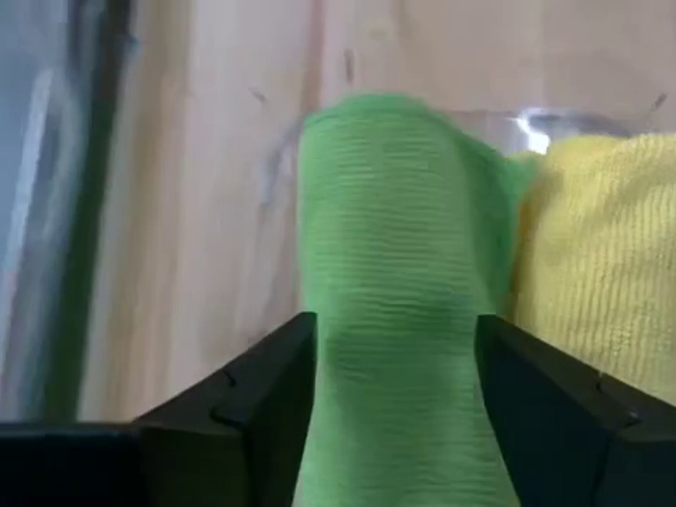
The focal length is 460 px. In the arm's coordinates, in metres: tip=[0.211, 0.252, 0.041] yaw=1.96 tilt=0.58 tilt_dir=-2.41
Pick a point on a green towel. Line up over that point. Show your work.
Green towel: pixel (395, 282)
Where the gripper would land: (407, 337)
Gap right in the picture ≈ -0.003 m
Gap up in the picture ≈ 0.013 m
Picture right, in the arm's axes = (cos(yaw), sin(yaw)) = (cos(1.96), sin(1.96)) = (-0.379, 0.925)
Picture up, in the arm's axes = (-sin(yaw), cos(yaw)) = (-0.925, -0.379)
Move = gap right · picture right + gap up · picture up = -0.003 · (-0.379, 0.925) + 0.013 · (-0.925, -0.379) = (-0.011, -0.008) m
Goal = tip + move = (0.211, 0.252) + (-0.011, -0.008) = (0.200, 0.244) m
Distance to move = √((-0.011)² + (-0.008)²) = 0.014 m
Lined up to begin with (within 0.02 m)? 0.014 < 0.02, so yes
